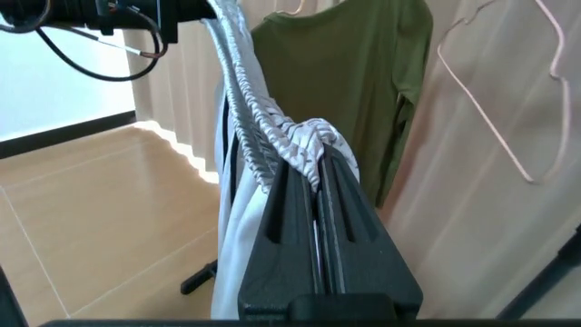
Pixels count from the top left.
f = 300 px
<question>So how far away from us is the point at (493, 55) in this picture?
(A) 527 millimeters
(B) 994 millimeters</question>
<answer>A</answer>
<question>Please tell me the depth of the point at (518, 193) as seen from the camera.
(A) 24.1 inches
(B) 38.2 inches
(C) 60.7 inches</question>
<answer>A</answer>
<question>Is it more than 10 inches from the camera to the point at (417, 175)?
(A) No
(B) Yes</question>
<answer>B</answer>
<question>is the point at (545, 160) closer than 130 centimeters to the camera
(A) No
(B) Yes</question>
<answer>B</answer>
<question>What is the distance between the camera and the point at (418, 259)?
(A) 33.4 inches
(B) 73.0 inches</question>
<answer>A</answer>
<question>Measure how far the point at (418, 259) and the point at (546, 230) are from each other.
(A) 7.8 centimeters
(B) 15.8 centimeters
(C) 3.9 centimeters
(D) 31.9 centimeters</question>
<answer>D</answer>
